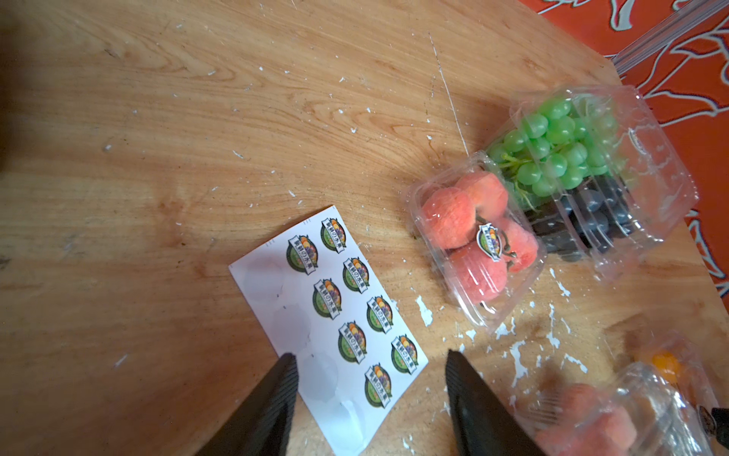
**Question:** Of the two, pixel <158, 425> and pixel <557, 281>, which one is farther back?
**Answer:** pixel <557, 281>

**Question:** Straight-line distance, pixel <368, 423> to pixel <166, 221>, in centimeters?
**Answer:** 15.3

**Question:** Does pixel <368, 423> appear closer to the camera than pixel <243, 406> in this picture? Write 1 for yes and 0 for no.
**Answer:** 0

